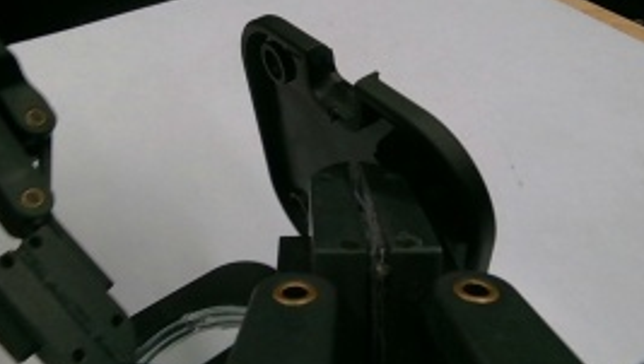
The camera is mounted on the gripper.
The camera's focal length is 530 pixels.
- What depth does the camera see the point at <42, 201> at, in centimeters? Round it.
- Looks like 13 cm.
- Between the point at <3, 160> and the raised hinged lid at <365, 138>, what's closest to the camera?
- The raised hinged lid at <365, 138> is closer to the camera.
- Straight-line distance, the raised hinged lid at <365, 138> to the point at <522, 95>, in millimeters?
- I'd say 277 mm.
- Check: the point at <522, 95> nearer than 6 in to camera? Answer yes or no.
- no
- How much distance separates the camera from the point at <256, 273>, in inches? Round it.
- I'd say 6 in.
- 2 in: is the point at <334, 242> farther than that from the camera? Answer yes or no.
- yes
